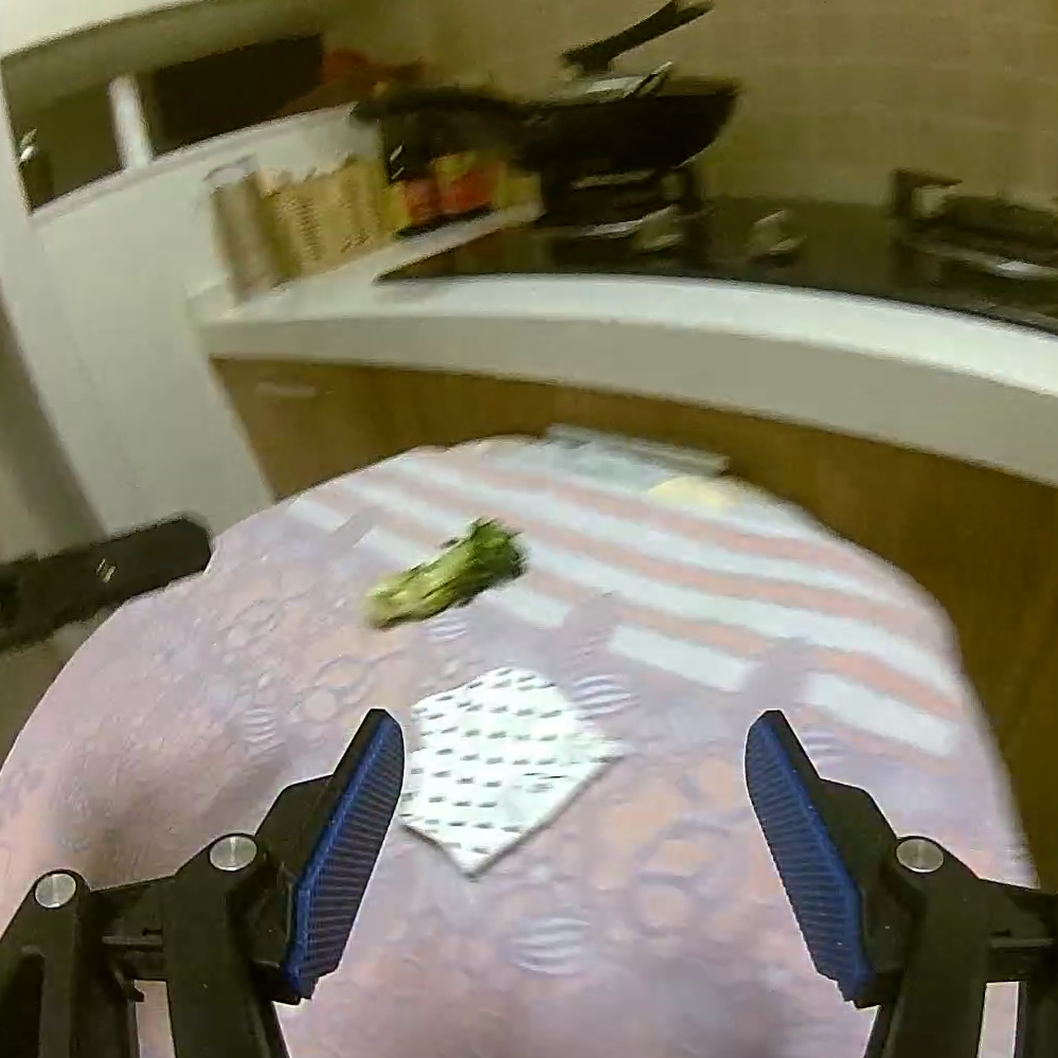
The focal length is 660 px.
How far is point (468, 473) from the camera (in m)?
0.46
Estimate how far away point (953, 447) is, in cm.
29.5
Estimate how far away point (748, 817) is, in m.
0.23
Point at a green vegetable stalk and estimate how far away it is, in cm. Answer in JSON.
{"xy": [483, 559], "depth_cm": 35.4}
